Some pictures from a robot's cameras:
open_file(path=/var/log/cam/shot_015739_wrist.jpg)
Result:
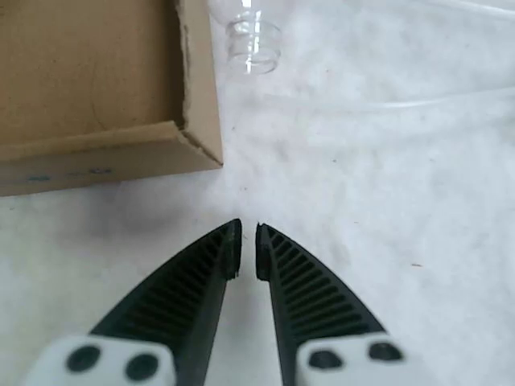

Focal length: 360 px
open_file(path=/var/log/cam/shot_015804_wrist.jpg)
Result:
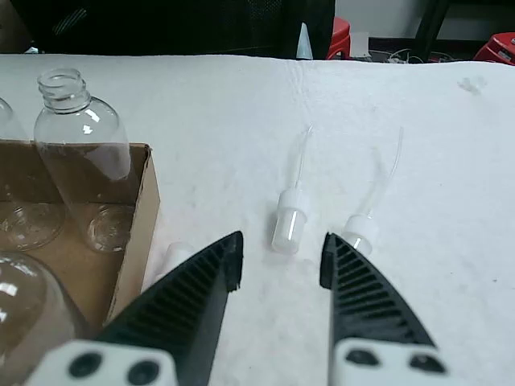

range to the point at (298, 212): 25 centimetres.
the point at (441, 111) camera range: 39 centimetres.
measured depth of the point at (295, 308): 23 centimetres.
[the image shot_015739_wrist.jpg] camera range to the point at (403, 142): 16 centimetres.
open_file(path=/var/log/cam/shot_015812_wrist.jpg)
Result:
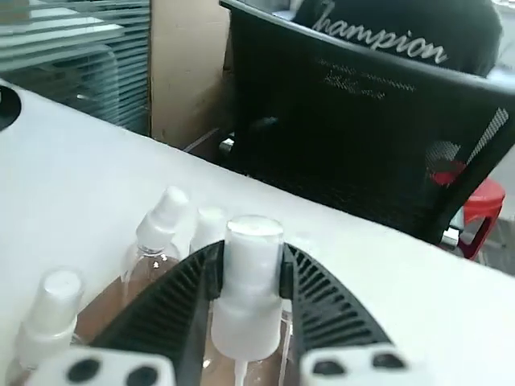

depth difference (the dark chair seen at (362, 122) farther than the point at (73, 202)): 16 centimetres.
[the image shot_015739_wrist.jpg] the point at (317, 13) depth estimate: 17 centimetres.
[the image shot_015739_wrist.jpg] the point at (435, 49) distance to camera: 16 centimetres.
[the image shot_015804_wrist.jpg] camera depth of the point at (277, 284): 24 centimetres.
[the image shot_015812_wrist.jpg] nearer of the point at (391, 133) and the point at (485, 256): The point at (391, 133).
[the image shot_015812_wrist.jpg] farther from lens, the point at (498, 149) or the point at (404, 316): The point at (498, 149).
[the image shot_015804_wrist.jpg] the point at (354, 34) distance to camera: 162 centimetres.
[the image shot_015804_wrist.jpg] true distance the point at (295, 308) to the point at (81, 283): 14 centimetres.
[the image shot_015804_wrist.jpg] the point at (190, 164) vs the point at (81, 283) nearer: The point at (81, 283).
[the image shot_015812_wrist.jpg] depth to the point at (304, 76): 58 centimetres.
